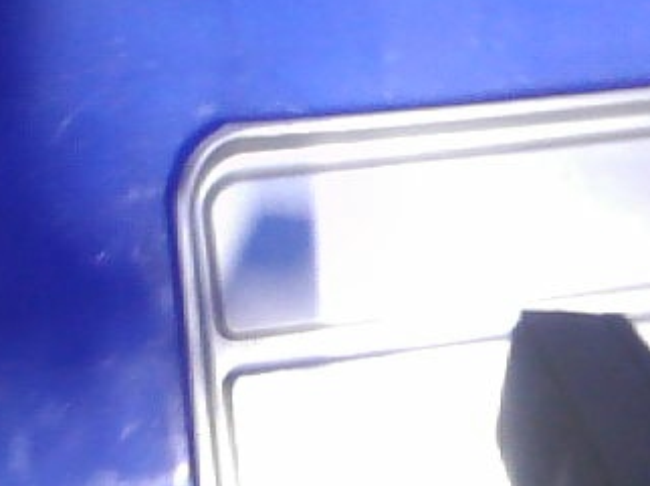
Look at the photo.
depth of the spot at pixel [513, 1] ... 23.8 centimetres.
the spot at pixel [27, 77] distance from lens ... 21.4 centimetres.
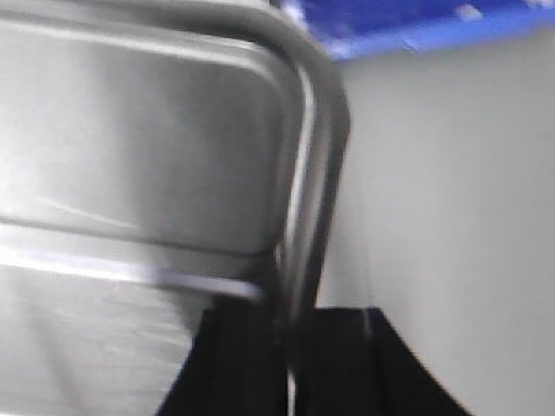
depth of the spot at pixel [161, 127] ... 12.5 centimetres.
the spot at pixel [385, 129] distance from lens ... 94.6 centimetres.
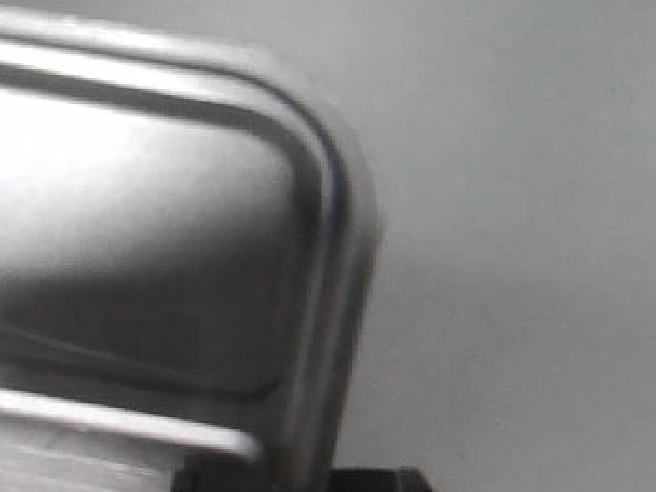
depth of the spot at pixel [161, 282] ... 12.5 centimetres.
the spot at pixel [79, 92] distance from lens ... 12.1 centimetres.
